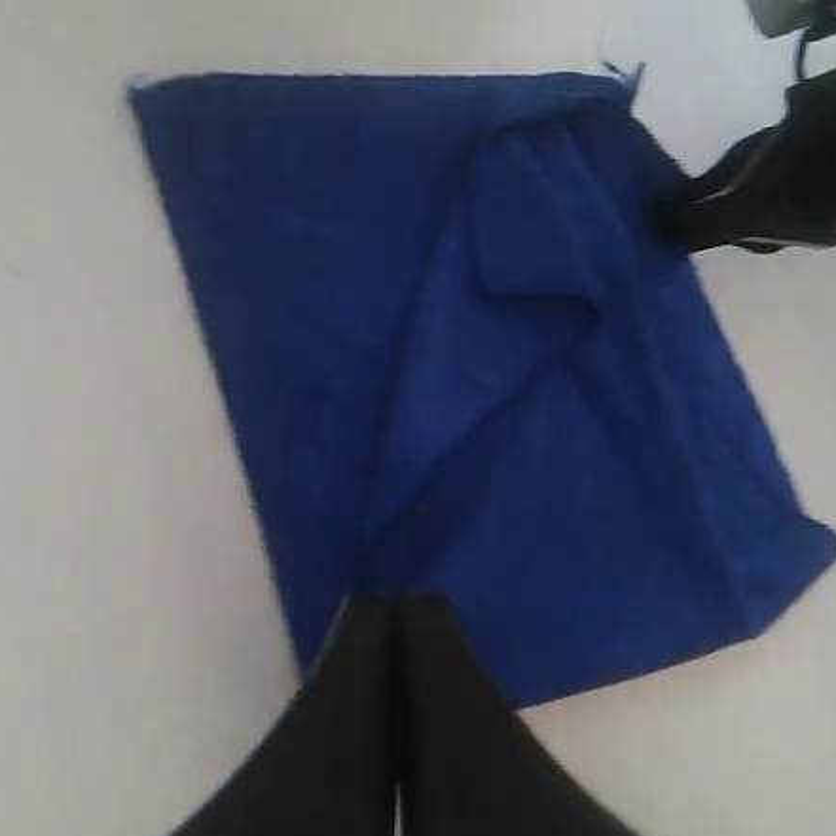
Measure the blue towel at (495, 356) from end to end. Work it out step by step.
Real span ≈ 31.2 cm
Opposite edges: (412, 78), (594, 684)
Apparent span = √((594 - 412)² + (684 - 78)²) = 633 px
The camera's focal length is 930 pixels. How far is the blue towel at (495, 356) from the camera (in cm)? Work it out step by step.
Distance from the camera = focal length × real span / apparent span = 930 × 31.2 / 633 = 45.8 cm
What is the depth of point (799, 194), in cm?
40.3
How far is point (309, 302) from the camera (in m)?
0.41
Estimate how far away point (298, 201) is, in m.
0.43
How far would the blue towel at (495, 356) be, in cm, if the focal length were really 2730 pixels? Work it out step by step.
Distance from the camera = focal length × real span / apparent span = 2730 × 31.2 / 633 = 134.6 cm
